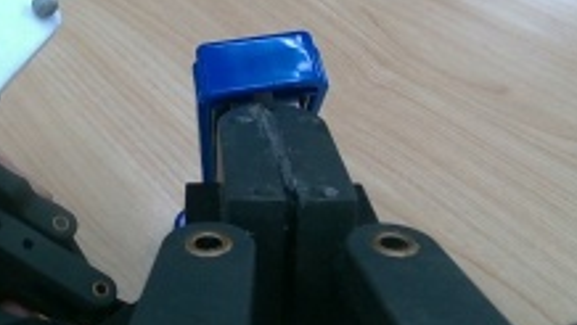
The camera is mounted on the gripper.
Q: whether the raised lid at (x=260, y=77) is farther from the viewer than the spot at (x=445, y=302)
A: yes
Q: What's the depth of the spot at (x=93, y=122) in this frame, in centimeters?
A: approximately 27.4 centimeters
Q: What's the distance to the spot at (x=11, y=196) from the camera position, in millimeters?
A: approximately 152 millimeters
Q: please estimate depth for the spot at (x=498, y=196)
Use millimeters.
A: approximately 255 millimeters
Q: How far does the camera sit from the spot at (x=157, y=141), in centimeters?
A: approximately 26.8 centimeters
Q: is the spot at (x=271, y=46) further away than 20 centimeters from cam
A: no
